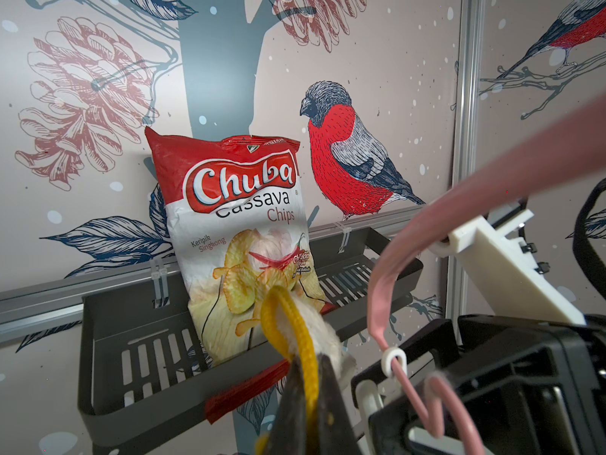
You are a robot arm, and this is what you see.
**Question:** Would you say the spot at column 240, row 279 is behind the spot at column 210, row 100, depth-wise, from the camera's view? Reply YES or NO.
**Answer:** NO

**Question:** How far away from the viewer does the spot at column 279, row 313 sit?
**Answer:** 0.103 m

**Question:** I want the depth gap: how far behind the spot at column 392, row 418 is the spot at column 170, row 64?
**Answer:** 0.204 m

**Question:** Now find how far the spot at column 210, row 100 is from the spot at column 170, row 64.
**Answer:** 0.056 m

**Question:** The spot at column 195, row 113 is how far from the camera?
**Answer:** 0.340 m

**Question:** How much is the distance from the spot at column 195, row 113 to the spot at column 240, row 279?
**Answer:** 0.221 m

